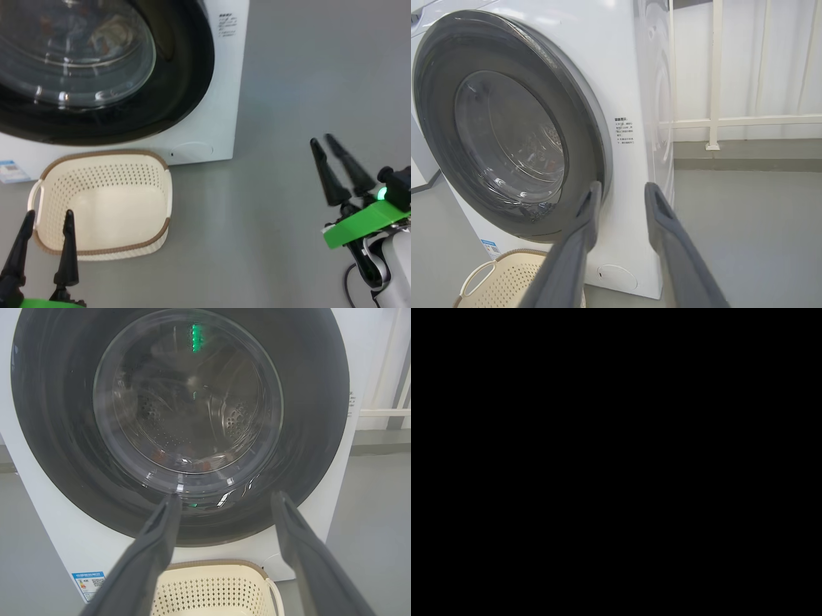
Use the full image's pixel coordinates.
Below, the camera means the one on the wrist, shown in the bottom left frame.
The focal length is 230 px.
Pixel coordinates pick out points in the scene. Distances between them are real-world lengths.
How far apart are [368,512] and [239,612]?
0.599 metres

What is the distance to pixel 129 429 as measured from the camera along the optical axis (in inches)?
15.97

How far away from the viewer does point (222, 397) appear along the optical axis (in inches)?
15.10

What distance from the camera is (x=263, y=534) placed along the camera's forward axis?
0.487 meters

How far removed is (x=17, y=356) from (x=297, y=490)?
0.442 meters

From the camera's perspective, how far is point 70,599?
1.963 ft

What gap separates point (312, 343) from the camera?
0.293 meters

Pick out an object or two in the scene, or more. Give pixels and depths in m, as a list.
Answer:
- door [309, 385]: 0.323 m
- basket [213, 564]: 0.503 m

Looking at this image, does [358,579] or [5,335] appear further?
[358,579]

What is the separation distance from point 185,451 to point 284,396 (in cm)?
19.7

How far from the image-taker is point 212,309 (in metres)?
0.292

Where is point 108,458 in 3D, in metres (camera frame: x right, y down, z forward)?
(-0.155, -0.005, 0.398)

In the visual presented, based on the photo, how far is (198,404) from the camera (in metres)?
0.394

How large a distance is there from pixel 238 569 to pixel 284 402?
14.01 inches

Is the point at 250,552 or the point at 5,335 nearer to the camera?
the point at 5,335

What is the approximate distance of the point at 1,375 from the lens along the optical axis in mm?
336

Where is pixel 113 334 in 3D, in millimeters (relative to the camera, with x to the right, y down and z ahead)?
(-121, -168, 314)

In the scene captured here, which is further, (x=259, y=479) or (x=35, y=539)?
(x=35, y=539)
